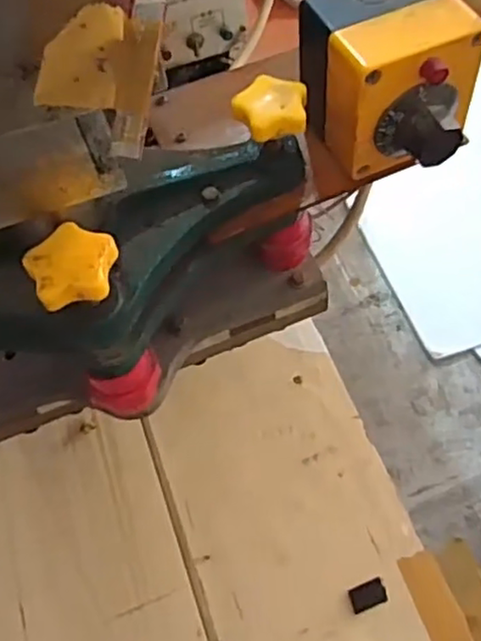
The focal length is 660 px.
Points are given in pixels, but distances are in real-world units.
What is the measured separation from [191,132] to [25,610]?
1.043 feet

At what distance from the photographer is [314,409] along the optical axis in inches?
19.60

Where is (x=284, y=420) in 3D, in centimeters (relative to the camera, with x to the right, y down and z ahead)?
(3.3, 7.0, 49.6)

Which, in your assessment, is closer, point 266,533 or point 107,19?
point 107,19

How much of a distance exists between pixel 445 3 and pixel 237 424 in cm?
31.6

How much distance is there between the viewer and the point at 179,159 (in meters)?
0.34

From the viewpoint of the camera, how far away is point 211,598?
17.49 inches

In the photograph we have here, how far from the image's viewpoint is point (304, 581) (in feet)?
1.47

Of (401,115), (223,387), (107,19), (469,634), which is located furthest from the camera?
(223,387)

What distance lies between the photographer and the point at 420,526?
457 mm

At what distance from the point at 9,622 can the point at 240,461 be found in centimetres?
17.3

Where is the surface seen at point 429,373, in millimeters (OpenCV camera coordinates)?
(142, 38, 501)

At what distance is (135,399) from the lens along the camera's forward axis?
35.6 cm

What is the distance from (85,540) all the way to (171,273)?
0.23 m

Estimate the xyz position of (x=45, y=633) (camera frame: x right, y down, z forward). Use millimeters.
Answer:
(-121, 190, 446)

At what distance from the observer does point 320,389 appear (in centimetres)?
50.4

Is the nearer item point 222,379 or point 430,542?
point 430,542

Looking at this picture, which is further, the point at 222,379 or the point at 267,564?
the point at 222,379

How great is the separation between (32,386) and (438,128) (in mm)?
262

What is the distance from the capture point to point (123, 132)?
0.725 ft

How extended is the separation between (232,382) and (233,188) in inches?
8.12

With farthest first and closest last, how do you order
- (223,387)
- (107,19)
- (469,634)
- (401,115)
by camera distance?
(223,387) > (469,634) > (401,115) > (107,19)

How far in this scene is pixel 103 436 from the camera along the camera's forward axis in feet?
1.64
